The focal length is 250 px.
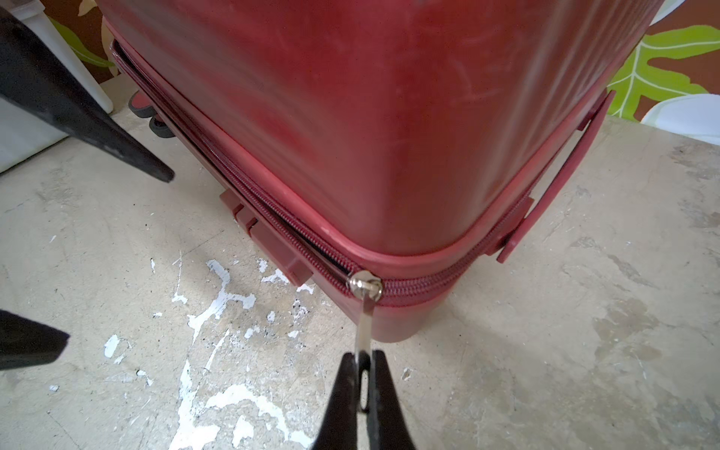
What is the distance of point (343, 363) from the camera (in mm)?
87

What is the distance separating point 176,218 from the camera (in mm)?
294

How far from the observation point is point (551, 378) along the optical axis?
0.199 m

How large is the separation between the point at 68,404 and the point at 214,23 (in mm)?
293

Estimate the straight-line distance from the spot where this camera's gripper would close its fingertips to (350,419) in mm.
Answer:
32

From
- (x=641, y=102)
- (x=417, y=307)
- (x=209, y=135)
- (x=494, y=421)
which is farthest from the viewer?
(x=641, y=102)

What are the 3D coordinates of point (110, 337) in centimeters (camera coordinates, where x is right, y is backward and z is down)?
(-22.2, -22.5, 9.5)

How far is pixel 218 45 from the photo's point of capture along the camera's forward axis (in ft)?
0.258

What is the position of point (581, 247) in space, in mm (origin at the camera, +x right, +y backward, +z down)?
(231, -260, 23)

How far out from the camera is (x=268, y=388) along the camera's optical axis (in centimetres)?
20.1

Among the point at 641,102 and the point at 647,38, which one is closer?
the point at 647,38

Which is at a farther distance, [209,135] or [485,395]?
[485,395]

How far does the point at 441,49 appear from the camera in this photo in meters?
0.047

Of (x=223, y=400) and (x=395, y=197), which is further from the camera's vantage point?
(x=223, y=400)

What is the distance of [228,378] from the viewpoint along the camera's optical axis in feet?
0.673

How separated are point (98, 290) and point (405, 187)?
1.091 ft

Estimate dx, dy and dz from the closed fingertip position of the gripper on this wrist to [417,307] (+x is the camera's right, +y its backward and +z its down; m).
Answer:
(0.027, -0.020, -0.015)

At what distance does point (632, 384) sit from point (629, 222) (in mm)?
165

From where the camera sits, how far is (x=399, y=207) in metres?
0.075

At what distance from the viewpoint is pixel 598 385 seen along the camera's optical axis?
0.643 ft

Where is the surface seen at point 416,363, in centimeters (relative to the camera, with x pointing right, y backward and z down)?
(4.8, -20.7, 10.7)

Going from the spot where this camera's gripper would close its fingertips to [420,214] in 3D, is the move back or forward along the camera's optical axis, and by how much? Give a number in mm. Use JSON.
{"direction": "back", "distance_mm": 17}

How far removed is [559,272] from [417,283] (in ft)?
0.733

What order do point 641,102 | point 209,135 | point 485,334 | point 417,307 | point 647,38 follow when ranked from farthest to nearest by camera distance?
point 641,102 > point 647,38 > point 485,334 > point 209,135 > point 417,307

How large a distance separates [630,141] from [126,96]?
79.2cm

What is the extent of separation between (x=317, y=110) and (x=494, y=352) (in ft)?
0.754

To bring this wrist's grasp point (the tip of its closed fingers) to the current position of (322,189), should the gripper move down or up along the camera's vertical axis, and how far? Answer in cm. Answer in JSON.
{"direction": "up", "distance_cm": 6.2}
